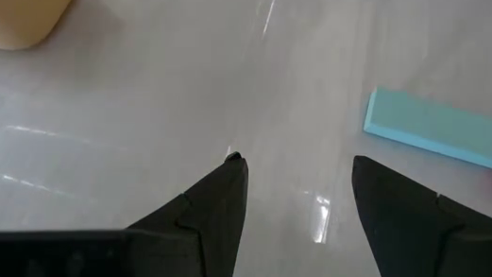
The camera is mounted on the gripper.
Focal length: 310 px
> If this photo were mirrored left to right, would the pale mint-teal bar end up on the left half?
Yes
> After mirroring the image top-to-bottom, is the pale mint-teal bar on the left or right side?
Right
